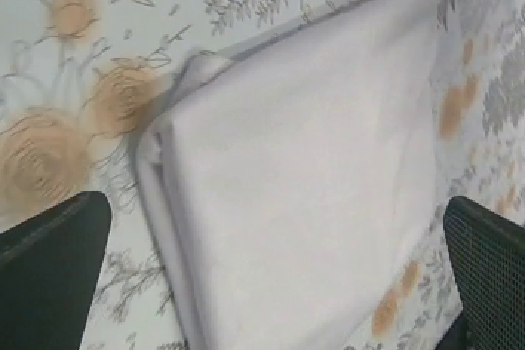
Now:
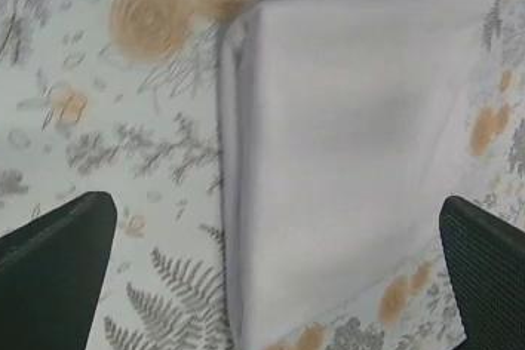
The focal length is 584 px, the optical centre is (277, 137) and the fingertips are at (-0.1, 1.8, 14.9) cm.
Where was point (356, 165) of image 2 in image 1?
[321, 220]
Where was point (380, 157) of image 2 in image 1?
[346, 199]
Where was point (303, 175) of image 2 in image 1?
[262, 262]
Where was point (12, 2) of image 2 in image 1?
out of view
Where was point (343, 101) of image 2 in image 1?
[293, 166]
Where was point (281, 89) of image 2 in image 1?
[217, 192]
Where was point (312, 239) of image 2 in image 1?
[286, 316]
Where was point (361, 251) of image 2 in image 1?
[342, 300]
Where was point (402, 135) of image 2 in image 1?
[367, 165]
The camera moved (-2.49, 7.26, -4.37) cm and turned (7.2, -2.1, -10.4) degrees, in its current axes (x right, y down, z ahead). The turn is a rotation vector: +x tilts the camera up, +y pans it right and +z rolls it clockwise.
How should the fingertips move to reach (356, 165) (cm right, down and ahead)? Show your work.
In image 1: (321, 220)
Lens distortion: small
Without the rotation = (321, 220) rotated by (-7.2, 2.1, 10.4) degrees = (321, 305)
Disparity in y = 305 − 165 = 140 px
Pixels from centre = 305 − 137 = 168 px
Depth = (focal length × move down − pixels from centre × move ahead) ÷ disparity = (584 × 7.26 − 168 × (-4.37)) ÷ 140 = (4239.84 − (-734.16)) ÷ 140 = 4974 ÷ 140 = 35.5 cm
Right of the camera = (x − centre x) × depth ÷ focal length = (356 − 277) × 35.5 ÷ 584 = 4.8 cm
Down from the camera = (y − centre y) × depth ÷ focal length = (165 − 137) × 35.5 ÷ 584 = 1.7 cm
From the fingertips = (right, down, depth) − fingertips = (4.8, 1.7, 35.5) − (-0.1, 1.8, 14.9) = (4.9, -0.1, 20.6) cm
Between the fingers? no
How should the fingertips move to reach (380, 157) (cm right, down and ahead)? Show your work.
In image 1: (346, 199)
Lens distortion: small
Without the rotation = (346, 199) rotated by (-7.2, 2.1, 10.4) degrees = (350, 289)
Disparity in y = 289 − 157 = 132 px
Pixels from centre = 289 − 137 = 152 px
Depth = (focal length × move down − pixels from centre × move ahead) ÷ disparity = (584 × 7.26 − 152 × (-4.37)) ÷ 132 = (4239.84 − (-664.24)) ÷ 132 = 4904.08 ÷ 132 = 37.2 cm
Right of the camera = (x − centre x) × depth ÷ focal length = (380 − 277) × 37.2 ÷ 584 = 6.6 cm
Down from the camera = (y − centre y) × depth ÷ focal length = (157 − 137) × 37.2 ÷ 584 = 1.3 cm
From the fingertips = (right, down, depth) − fingertips = (6.6, 1.3, 37.2) − (-0.1, 1.8, 14.9) = (6.7, -0.5, 22.3) cm
Between the fingers? no
